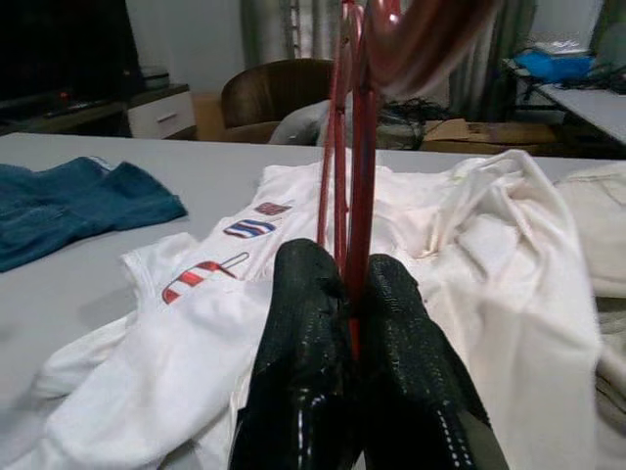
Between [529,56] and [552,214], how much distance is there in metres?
1.319

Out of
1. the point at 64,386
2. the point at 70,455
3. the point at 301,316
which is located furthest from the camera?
the point at 64,386

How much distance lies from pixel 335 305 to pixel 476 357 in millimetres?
145

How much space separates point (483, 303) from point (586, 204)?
0.151 m

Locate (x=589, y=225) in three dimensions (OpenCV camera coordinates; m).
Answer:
(0.184, -0.005, 0.262)

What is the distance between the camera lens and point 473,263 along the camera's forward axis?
0.229 m

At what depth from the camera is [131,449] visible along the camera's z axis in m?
0.192

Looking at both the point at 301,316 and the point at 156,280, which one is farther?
the point at 156,280

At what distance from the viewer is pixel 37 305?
14.07 inches

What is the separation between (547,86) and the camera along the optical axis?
1.233 meters

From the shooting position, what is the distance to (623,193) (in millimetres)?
308

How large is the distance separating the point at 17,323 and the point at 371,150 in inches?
14.94

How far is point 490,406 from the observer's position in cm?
17.5

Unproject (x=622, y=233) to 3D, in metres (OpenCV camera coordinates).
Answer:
(0.213, 0.000, 0.271)

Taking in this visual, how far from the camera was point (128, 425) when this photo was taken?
201 millimetres

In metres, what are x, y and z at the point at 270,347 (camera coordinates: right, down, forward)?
(-0.007, 0.018, 0.062)

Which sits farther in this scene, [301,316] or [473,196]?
[473,196]

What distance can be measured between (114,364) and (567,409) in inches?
9.02

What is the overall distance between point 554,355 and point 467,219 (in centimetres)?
16.0

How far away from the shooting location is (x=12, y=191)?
1.772ft

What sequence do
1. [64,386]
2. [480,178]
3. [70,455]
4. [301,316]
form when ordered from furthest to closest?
[480,178], [64,386], [70,455], [301,316]

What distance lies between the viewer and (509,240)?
0.808 ft

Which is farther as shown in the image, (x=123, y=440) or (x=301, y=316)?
(x=123, y=440)
